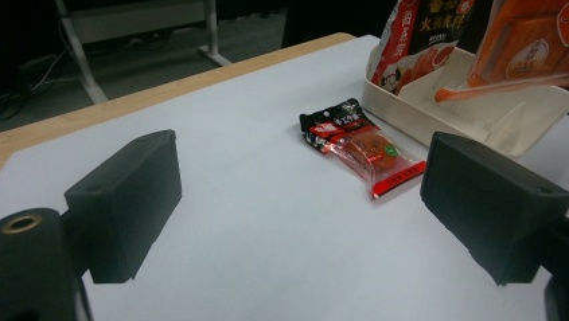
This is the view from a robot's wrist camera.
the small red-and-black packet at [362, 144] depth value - 362 millimeters
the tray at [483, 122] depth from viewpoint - 443 millimeters
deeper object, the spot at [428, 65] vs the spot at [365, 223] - the spot at [428, 65]
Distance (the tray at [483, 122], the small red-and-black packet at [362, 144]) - 226 millimeters
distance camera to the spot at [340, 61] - 590 millimeters
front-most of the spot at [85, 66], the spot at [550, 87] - the spot at [550, 87]
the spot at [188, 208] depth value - 294 millimeters
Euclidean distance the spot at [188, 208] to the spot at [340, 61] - 441 millimeters
